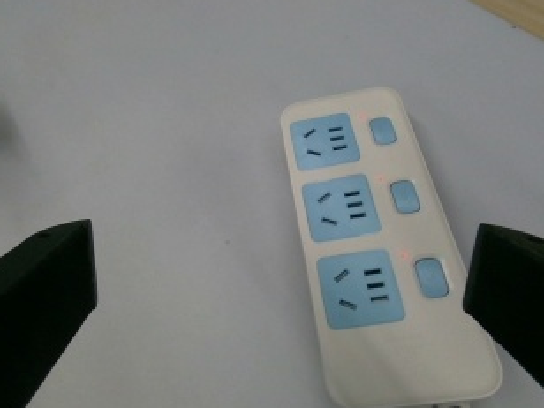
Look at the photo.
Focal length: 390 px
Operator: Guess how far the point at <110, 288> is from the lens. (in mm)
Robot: 226 mm
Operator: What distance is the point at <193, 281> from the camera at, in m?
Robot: 0.222 m
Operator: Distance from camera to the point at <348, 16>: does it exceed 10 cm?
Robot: yes
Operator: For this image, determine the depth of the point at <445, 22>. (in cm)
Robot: 28.3 cm
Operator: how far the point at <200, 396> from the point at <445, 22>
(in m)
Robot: 0.293 m
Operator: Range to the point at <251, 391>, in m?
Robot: 0.193 m
